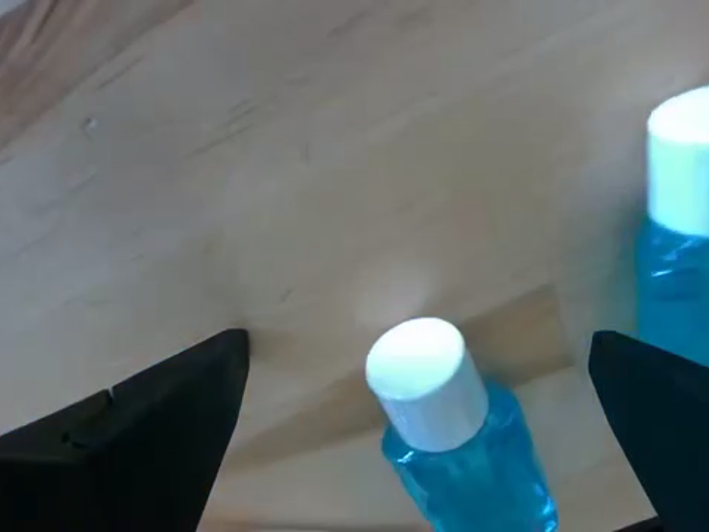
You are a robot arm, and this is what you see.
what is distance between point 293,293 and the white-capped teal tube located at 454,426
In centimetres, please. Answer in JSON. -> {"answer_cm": 4.4}
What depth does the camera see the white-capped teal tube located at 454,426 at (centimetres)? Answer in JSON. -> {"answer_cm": 10.0}
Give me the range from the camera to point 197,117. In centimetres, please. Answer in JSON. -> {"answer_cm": 8.0}
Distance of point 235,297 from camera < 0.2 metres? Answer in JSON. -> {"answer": true}
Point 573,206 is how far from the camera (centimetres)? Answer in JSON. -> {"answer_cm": 9.7}
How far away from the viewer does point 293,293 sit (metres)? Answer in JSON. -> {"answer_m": 0.100}
